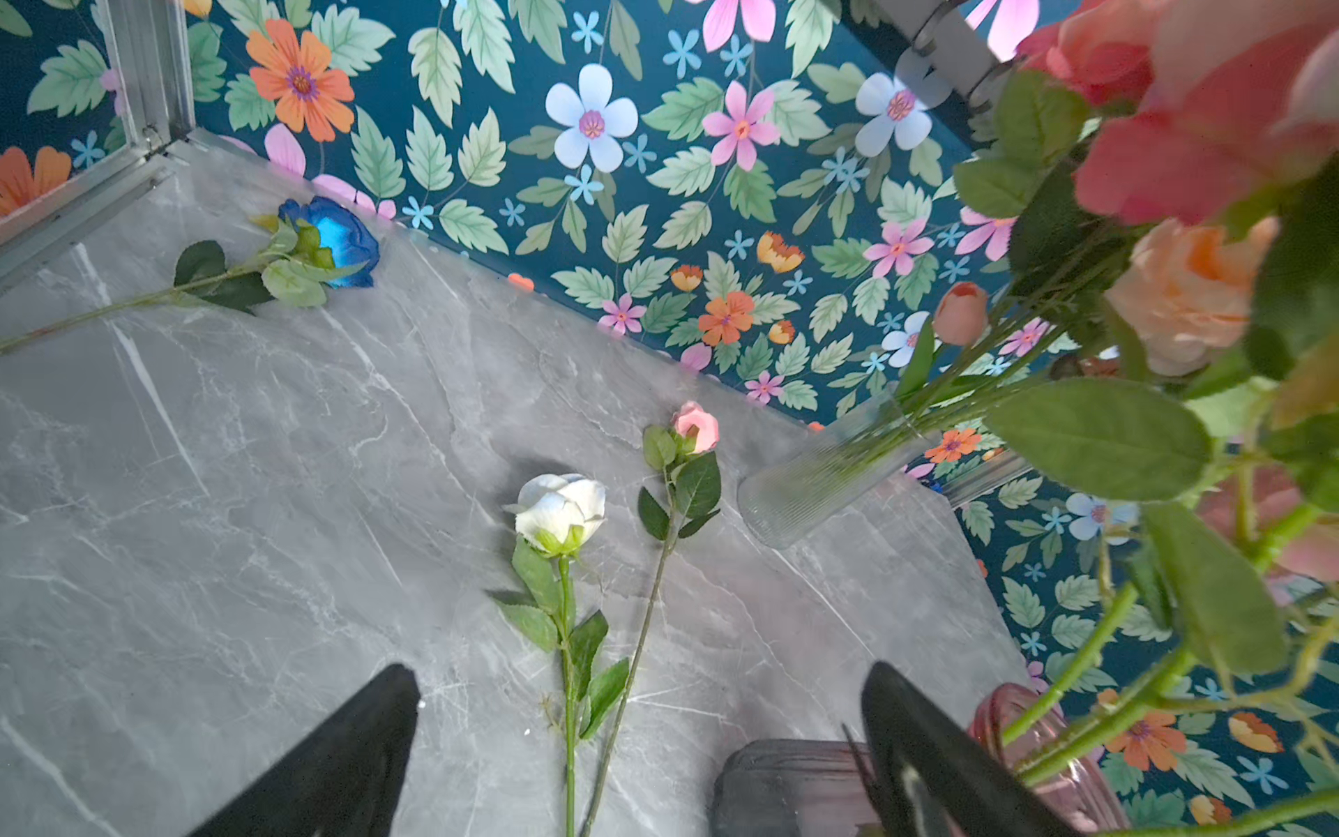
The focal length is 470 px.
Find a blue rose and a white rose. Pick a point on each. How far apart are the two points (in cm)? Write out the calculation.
Blue rose: at (346, 236), depth ≈ 38.6 cm
White rose: at (560, 503), depth ≈ 35.4 cm
Difference in the image plane ≈ 27.2 cm
Depth difference = 38.6 − 35.4 = 3.2 cm
Total distance = √(difference in the image plane² + depth difference²) = √(27.2² + 3.2²) = 27.4 cm
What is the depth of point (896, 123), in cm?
45.1
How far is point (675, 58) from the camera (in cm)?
41.3
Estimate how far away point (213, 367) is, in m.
0.32
